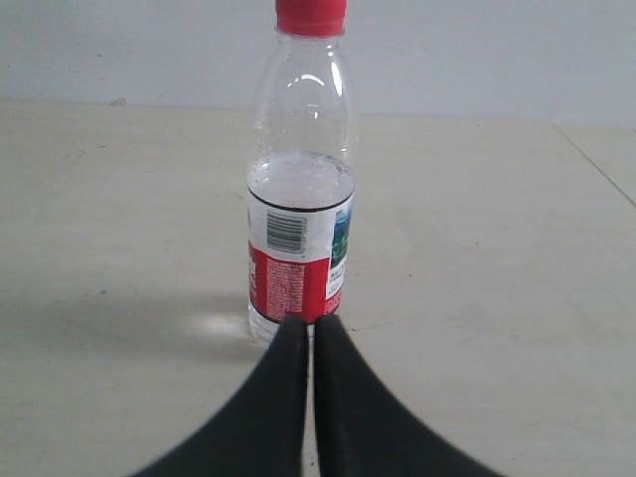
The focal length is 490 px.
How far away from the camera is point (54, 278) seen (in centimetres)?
39.3

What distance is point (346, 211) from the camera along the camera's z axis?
0.927 ft

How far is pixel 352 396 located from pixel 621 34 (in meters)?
0.704

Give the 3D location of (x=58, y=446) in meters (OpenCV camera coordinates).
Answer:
(-0.148, 0.131, 0.283)

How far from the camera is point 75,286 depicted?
387 mm

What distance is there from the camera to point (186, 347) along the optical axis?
0.345 m

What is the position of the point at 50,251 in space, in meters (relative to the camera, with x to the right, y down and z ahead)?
(-0.226, 0.029, 0.419)

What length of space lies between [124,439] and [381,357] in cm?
17.1

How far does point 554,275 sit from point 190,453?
0.429 metres

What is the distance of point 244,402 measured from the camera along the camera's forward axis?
0.078 m

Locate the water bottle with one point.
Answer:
(297, 249)

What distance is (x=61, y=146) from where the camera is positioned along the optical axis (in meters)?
0.569

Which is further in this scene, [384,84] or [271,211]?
[384,84]

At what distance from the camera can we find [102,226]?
1.482 ft

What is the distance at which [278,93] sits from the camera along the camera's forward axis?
0.813ft

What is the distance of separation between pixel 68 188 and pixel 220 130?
0.651ft

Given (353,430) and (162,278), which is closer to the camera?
(353,430)

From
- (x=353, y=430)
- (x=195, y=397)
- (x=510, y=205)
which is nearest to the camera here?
(x=353, y=430)
